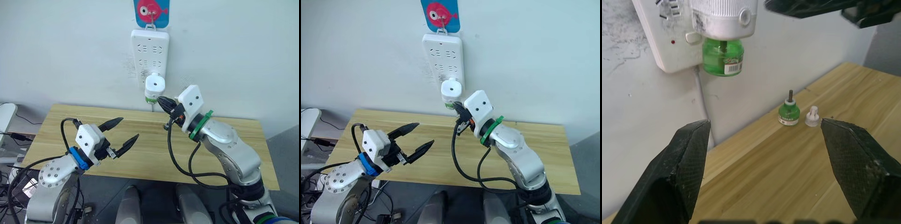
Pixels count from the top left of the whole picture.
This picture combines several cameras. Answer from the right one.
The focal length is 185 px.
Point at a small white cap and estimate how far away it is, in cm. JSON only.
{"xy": [812, 116], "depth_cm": 37.0}
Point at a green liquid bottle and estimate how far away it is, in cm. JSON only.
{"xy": [722, 56], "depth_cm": 17.9}
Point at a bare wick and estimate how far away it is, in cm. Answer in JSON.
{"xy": [791, 95], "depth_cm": 35.9}
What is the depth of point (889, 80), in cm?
49.0
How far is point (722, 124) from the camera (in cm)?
35.0
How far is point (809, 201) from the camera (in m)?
0.26
